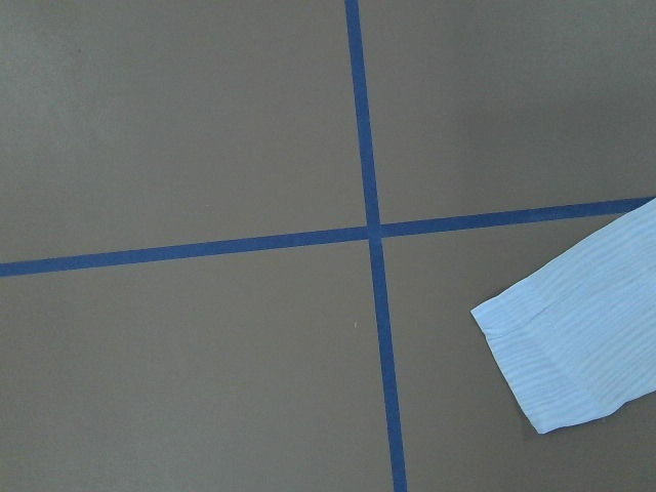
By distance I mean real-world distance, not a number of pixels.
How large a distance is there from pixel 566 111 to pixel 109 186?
1.137ft

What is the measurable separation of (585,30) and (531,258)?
6.93 inches

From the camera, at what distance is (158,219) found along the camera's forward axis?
0.358 meters

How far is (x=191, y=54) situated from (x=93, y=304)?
0.663 ft

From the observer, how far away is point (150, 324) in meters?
0.357

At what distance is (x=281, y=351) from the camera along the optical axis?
14.00 inches

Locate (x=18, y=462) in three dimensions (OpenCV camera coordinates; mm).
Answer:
(-234, 162, 357)

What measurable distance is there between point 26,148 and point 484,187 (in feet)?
1.136

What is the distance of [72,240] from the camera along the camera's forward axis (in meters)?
0.359

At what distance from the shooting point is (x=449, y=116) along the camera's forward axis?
35.6cm

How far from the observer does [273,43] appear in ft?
1.176

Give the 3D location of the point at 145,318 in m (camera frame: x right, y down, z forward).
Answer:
(-0.137, 0.052, 0.357)

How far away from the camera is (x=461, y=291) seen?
1.163 feet

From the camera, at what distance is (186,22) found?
36.0 centimetres

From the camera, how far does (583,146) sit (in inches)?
13.94

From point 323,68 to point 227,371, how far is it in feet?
0.782

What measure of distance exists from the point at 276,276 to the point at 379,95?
156mm

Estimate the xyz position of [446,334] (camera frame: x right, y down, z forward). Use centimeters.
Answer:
(8.7, 6.4, 35.4)
